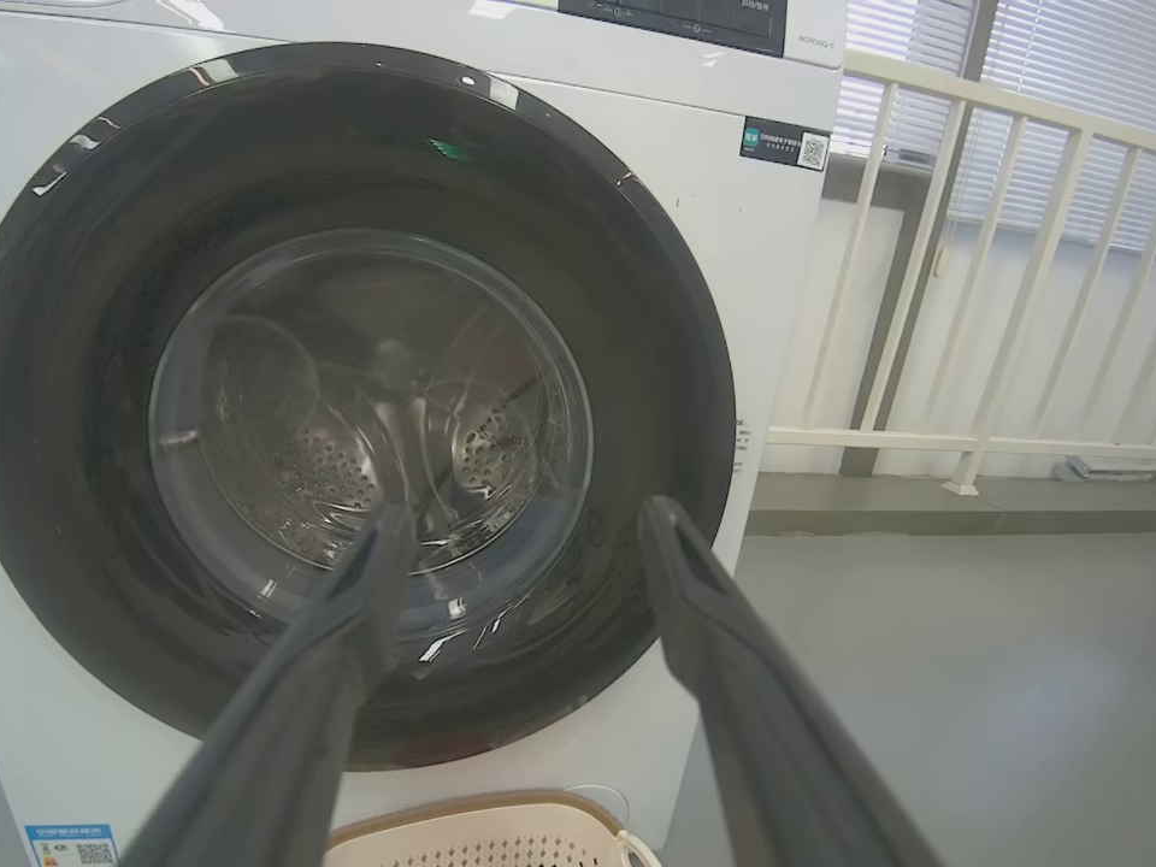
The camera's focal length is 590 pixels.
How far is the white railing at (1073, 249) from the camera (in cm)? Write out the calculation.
Physical span ~ 85.7 cm
Opposite edges: (1030, 454), (1101, 118)
Span in pixels = sqrt((1101 - 1030)**2 + (454 - 118)**2) = 343 px
Depth = focal length * physical span / span in pixels = 590 * 85.7 / 343 = 147.4 cm
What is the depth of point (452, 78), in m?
0.311
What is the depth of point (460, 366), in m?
0.423
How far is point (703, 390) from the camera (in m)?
0.387
